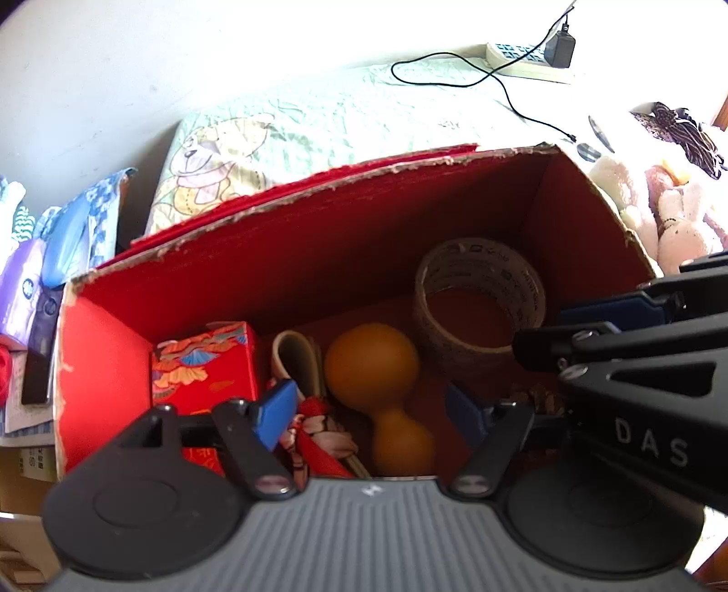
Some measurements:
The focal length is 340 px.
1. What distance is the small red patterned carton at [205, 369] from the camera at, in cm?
That's 20 centimeters.
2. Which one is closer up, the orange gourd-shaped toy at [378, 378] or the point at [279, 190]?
That would be the point at [279, 190].
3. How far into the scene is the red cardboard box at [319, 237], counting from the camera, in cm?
Somewhere near 18 centimeters.
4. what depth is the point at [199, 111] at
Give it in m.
Looks like 0.45 meters.
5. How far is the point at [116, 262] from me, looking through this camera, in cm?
The point at [116, 262] sits about 14 centimeters away.
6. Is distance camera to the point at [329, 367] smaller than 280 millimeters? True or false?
True.
